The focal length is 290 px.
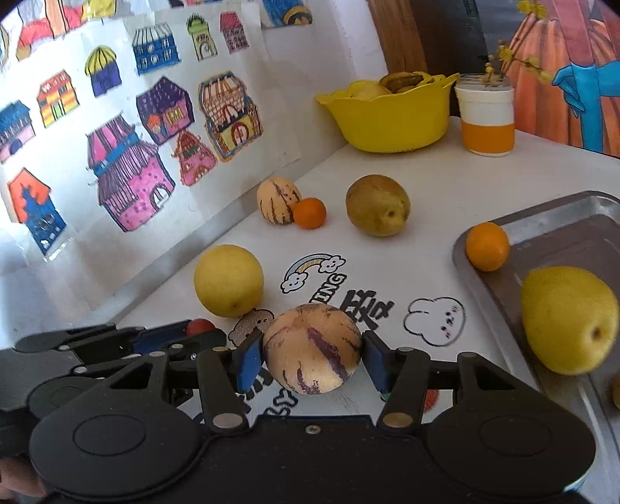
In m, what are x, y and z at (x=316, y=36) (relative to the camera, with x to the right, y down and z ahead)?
(0.006, -0.388, 0.371)

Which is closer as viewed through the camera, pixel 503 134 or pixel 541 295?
pixel 541 295

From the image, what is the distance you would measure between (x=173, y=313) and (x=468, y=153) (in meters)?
0.406

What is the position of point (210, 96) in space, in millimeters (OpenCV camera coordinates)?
(-116, -195, 273)

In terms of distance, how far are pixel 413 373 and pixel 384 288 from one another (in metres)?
0.132

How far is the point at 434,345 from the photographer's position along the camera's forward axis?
0.159m

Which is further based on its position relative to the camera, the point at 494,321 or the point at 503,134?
the point at 503,134

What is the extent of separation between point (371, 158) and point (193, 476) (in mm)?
421

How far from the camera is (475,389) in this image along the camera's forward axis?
64 millimetres

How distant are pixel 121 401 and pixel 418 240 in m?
0.233

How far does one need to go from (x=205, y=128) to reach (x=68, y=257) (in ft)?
0.647

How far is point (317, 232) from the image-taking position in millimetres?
289

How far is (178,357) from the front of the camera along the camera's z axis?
0.143m

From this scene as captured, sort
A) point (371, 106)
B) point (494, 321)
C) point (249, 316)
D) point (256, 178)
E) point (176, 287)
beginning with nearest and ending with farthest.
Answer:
point (494, 321) < point (249, 316) < point (176, 287) < point (371, 106) < point (256, 178)

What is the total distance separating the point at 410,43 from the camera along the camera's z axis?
36.8 centimetres

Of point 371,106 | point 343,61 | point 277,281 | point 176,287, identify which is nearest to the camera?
point 277,281

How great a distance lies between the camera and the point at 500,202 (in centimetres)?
23.9

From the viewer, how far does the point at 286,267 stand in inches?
10.22

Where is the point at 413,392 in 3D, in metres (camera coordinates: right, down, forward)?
(0.026, 0.033, 0.068)

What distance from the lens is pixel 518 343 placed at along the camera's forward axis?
125 millimetres

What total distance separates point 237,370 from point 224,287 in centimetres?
10.9

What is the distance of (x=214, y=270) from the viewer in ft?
0.665

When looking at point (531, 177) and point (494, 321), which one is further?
point (531, 177)
